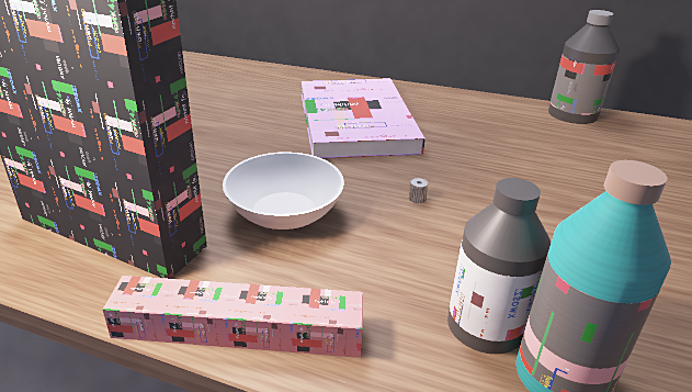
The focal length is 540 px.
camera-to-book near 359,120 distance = 75.0 cm
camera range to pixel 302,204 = 60.6 cm
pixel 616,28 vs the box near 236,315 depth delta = 52.3 cm
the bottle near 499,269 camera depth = 40.0 cm
